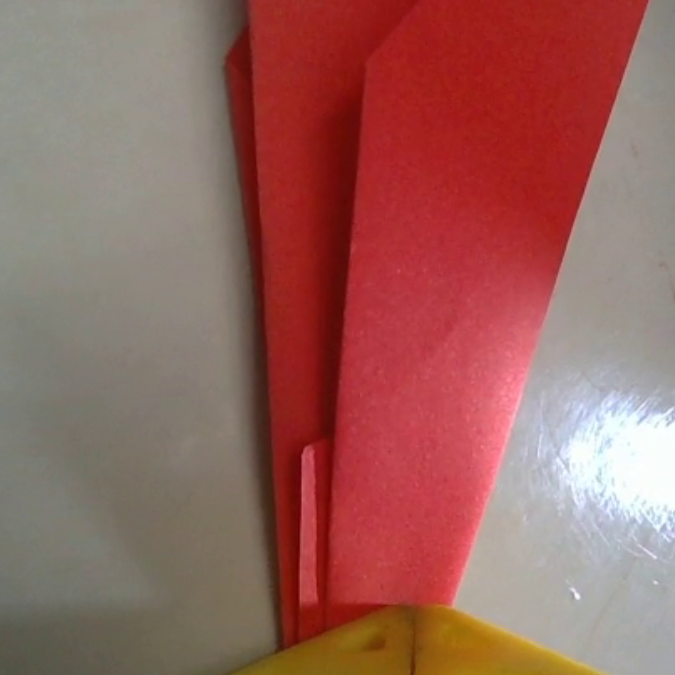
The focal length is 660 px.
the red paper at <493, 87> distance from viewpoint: 7.4 cm
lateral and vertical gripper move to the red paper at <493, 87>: right by 0.9 cm, up by 7.1 cm
